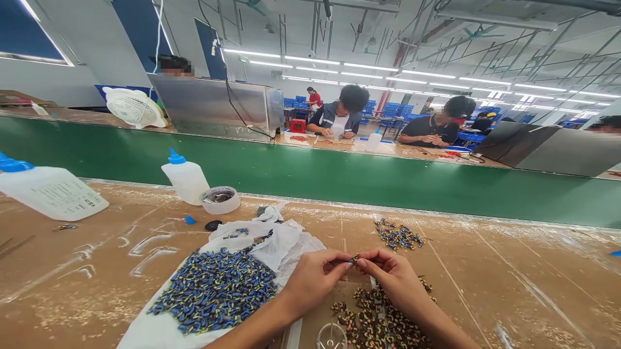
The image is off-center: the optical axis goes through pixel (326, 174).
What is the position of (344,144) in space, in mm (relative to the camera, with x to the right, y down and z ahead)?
(149, -321, 1244)

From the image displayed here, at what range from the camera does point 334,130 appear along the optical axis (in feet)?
5.563

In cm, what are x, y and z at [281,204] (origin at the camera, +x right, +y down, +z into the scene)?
(-13.7, 12.1, 46.9)

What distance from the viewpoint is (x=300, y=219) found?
42.1 cm

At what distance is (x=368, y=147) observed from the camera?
1080 millimetres

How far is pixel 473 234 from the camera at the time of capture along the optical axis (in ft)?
1.462

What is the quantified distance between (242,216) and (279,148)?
756mm

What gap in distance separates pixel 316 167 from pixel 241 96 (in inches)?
26.89

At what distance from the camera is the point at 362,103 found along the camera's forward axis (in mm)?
1177

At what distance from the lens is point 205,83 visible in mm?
783

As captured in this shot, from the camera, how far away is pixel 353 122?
1.403 m

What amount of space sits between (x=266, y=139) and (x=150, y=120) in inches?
31.59

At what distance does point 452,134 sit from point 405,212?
162.8 cm

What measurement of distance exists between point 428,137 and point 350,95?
848mm

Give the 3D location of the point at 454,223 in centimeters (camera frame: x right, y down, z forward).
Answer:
(39.6, 20.3, 47.5)

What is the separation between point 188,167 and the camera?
1.240 ft

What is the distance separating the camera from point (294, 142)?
1.109 meters
